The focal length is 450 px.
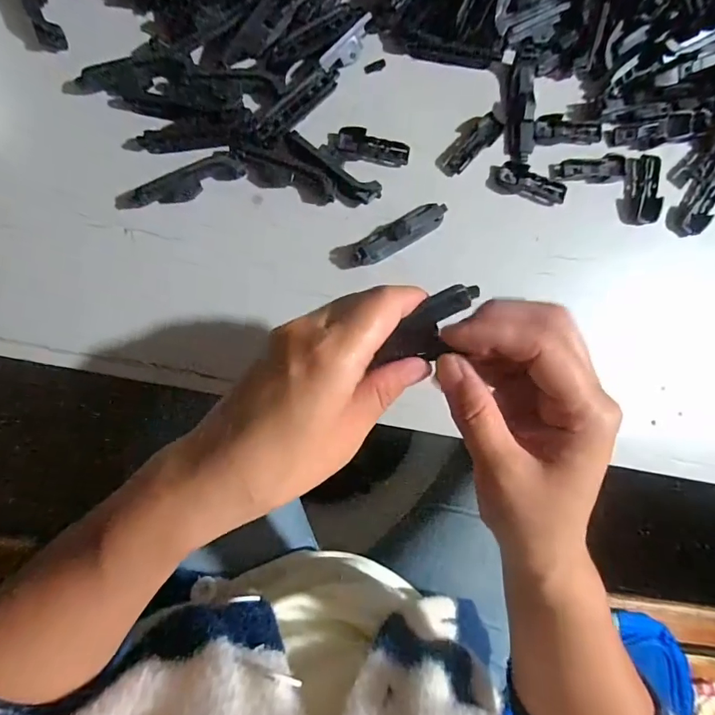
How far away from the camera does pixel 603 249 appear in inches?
13.32

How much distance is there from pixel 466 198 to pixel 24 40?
1.021 feet

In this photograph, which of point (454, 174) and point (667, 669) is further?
point (667, 669)

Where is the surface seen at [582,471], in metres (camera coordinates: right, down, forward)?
(0.093, 0.047, 0.187)

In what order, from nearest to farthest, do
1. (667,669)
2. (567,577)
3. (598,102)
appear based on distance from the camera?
(567,577)
(598,102)
(667,669)

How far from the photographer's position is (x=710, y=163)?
34.6cm

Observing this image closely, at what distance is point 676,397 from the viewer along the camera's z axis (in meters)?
0.342

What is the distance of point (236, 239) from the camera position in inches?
12.46

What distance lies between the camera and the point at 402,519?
1.539ft

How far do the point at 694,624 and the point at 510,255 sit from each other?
1.960 ft

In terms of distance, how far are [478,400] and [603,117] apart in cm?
27.7

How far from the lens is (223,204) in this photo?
311 millimetres

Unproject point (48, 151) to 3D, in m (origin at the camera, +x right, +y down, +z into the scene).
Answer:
(-0.201, -0.133, 0.295)

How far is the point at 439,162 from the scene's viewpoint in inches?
12.87

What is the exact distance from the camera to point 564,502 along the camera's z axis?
0.190m

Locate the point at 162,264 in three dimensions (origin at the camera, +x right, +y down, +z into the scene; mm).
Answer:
(-135, -65, 315)

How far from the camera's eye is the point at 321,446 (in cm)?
19.0

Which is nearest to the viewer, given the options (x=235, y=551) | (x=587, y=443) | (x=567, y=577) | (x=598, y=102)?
(x=587, y=443)

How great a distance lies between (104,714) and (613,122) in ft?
1.541

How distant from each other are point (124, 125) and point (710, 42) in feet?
1.345

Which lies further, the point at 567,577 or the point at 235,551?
the point at 235,551

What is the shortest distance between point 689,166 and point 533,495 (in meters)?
0.317
